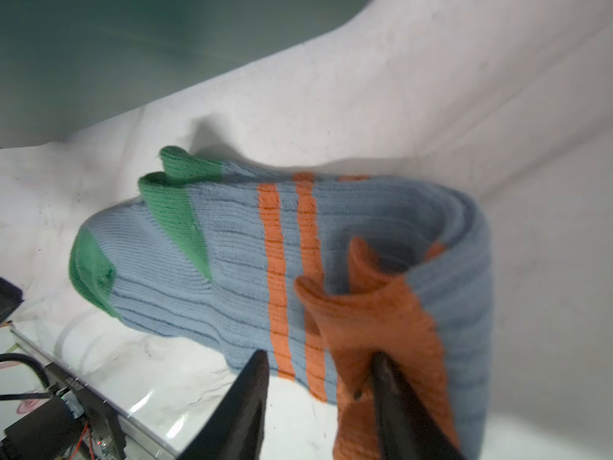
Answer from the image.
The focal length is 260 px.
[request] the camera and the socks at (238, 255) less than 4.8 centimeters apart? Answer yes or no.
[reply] no
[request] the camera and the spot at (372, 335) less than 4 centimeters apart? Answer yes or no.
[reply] no
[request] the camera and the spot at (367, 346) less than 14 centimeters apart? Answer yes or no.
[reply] yes
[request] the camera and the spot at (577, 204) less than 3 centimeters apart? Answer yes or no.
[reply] no
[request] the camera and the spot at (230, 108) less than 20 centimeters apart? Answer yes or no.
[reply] yes
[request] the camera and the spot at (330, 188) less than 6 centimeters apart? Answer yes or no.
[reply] no
